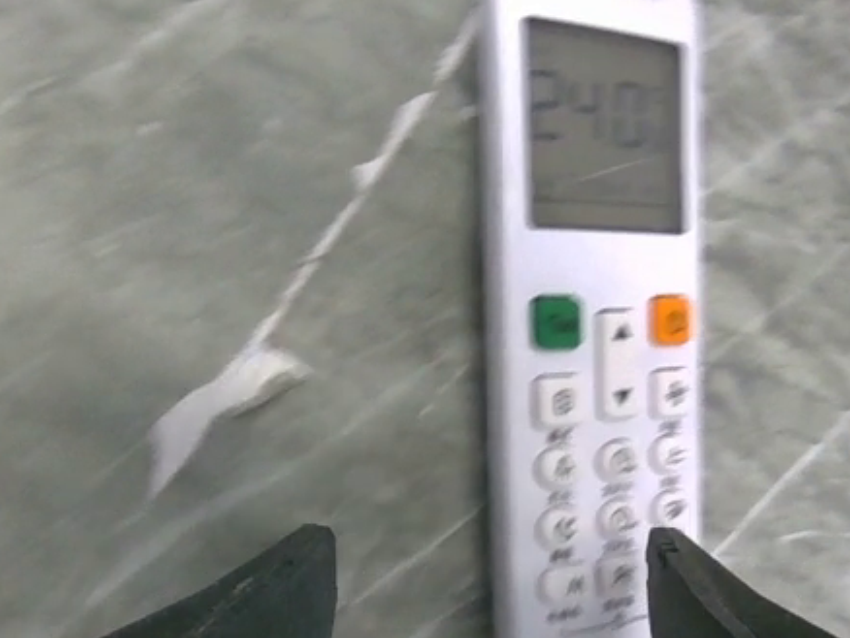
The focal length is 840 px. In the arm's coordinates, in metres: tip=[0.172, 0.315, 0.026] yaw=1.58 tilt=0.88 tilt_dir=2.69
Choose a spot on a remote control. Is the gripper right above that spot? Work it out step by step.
Remote control: pixel (590, 35)
Going straight down, the gripper lands at: (438, 521)
Gap right in the image ≈ 0.023 m
Gap up in the image ≈ 0.091 m
Image right, in the arm's axes = (cos(yaw), sin(yaw)) = (cos(1.58), sin(1.58)) = (-0.009, 1.000)
Image up, in the arm's axes = (-sin(yaw), cos(yaw)) = (-1.000, -0.009)
Move = gap right × image right + gap up × image up = 0.023 × (-0.009, 1.000) + 0.091 × (-1.000, -0.009) = (-0.091, 0.022) m
New position = tip + move = (0.172, 0.315) + (-0.091, 0.022) = (0.081, 0.337) m
Distance to move = √((-0.091)² + 0.022²) = 0.094 m
Lined up (within 0.02 m)? 0.094 ≥ 0.02, so no
